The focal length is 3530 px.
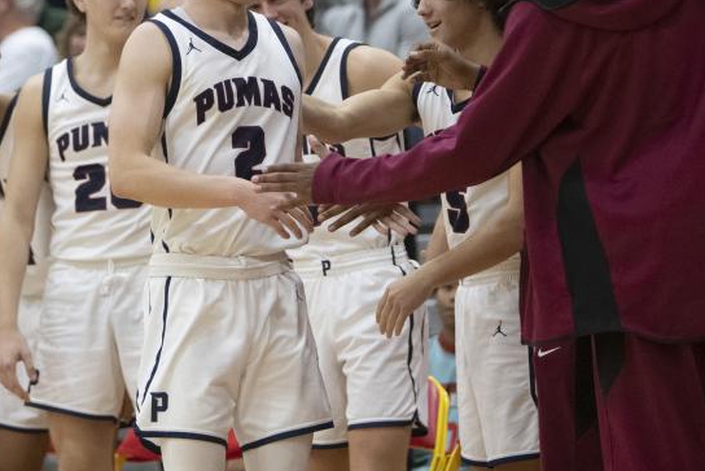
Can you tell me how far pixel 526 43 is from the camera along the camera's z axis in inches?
313

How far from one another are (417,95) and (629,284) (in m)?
3.19

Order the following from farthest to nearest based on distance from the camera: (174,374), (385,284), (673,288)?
(385,284) > (174,374) > (673,288)

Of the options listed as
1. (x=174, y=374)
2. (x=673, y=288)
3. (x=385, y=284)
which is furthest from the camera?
(x=385, y=284)

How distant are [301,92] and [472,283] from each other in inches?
51.2

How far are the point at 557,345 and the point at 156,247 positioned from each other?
136cm

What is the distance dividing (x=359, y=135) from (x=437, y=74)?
2.20 feet

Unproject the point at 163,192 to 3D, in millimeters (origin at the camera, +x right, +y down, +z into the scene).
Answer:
(-479, -109, 8962)

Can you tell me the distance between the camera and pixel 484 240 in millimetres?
10008

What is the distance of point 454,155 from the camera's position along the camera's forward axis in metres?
8.19

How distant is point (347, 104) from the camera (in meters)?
10.3

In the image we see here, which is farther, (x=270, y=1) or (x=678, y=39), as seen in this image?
(x=270, y=1)

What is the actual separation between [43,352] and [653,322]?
4.08 m

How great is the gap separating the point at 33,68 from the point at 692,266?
1076 centimetres

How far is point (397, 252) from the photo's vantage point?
38.0 ft

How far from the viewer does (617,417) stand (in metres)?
7.97

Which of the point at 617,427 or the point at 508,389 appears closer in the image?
the point at 617,427

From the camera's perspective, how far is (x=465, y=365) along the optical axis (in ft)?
35.4

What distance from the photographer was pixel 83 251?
11.6m

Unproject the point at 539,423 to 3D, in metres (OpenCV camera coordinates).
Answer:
(0.49, 0.49, 9.19)

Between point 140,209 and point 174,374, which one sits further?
point 140,209

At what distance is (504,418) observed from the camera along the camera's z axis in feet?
34.4

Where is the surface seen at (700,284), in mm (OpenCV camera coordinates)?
(769, 109, 7800)
